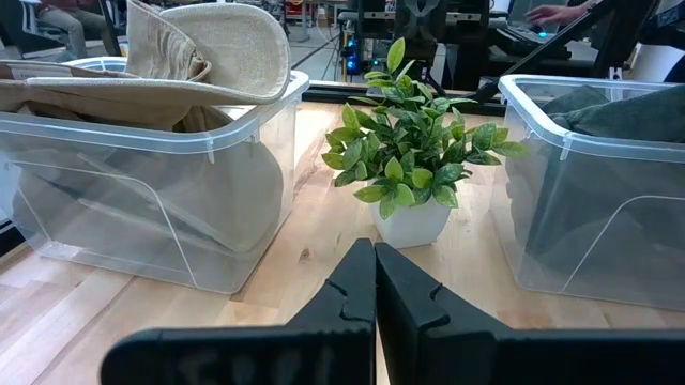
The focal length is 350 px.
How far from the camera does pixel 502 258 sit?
357 millimetres

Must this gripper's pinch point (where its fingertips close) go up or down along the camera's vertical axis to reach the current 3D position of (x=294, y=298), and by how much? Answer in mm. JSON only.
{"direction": "down", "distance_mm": 73}

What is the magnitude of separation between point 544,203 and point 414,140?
116 millimetres

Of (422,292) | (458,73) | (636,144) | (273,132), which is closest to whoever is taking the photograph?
(422,292)

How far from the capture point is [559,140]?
238mm

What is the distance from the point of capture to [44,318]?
0.283 meters

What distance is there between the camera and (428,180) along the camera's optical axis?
12.27 inches

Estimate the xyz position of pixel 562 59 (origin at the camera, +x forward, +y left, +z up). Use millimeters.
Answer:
(887, -561, 353)

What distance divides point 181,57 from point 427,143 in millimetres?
236

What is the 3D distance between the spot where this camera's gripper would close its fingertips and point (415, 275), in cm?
3.1

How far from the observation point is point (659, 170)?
234 millimetres

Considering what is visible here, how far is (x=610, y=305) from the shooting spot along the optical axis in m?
0.305

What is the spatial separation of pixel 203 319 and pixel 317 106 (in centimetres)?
58.5

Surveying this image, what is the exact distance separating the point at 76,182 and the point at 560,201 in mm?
373

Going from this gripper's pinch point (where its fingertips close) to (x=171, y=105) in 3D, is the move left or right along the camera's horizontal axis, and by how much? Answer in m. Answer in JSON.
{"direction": "left", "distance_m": 0.127}

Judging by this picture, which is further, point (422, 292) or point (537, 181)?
point (537, 181)

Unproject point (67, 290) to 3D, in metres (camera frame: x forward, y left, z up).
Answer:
(0.307, 0.248, -0.085)

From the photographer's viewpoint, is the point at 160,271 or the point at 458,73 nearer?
the point at 160,271

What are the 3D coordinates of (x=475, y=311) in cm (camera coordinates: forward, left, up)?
(6.4, -2.4, -2.2)

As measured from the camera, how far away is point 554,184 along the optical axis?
26.0 cm

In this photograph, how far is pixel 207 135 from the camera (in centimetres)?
21.8

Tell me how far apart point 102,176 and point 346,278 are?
10.00 inches

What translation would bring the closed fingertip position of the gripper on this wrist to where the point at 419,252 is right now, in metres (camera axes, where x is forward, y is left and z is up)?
(0.253, -0.067, -0.041)

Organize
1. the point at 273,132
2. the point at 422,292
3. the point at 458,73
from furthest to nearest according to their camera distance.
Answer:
1. the point at 458,73
2. the point at 273,132
3. the point at 422,292

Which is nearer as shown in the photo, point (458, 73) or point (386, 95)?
point (386, 95)

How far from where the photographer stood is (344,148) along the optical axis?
305mm

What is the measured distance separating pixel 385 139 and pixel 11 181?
0.310 metres
